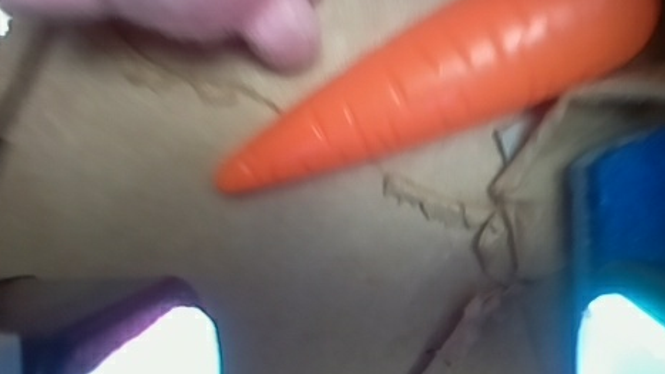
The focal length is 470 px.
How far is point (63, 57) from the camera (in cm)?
9.3
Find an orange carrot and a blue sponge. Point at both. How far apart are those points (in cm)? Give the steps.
Orange carrot: pixel (457, 80), depth ≈ 8.8 cm
Blue sponge: pixel (645, 195), depth ≈ 10.0 cm
Difference across the image ≈ 4.9 cm
Depth difference = 10.0 - 8.8 = 1.2 cm
Straight-line distance = √(difference across the image² + depth difference²) = √(4.9² + 1.2²) = 5.0 cm
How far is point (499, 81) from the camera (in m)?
0.09
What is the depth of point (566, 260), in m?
0.12
